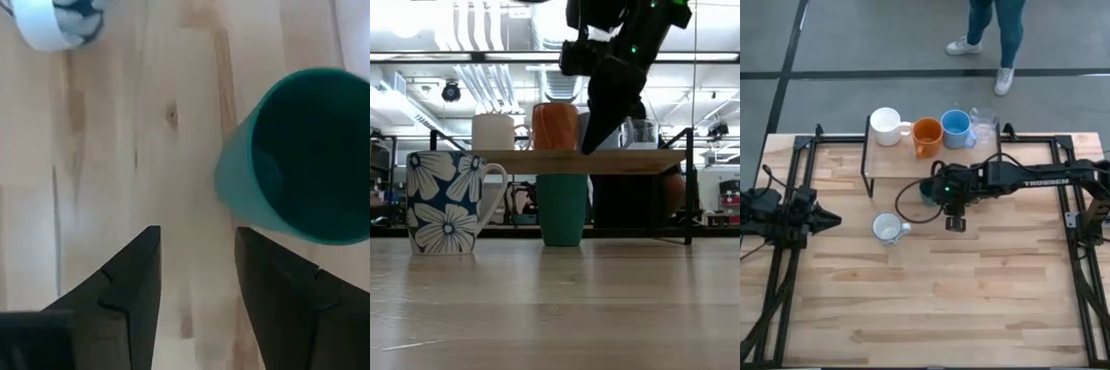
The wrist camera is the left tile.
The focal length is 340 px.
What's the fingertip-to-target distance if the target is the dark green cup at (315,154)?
12.7 cm.
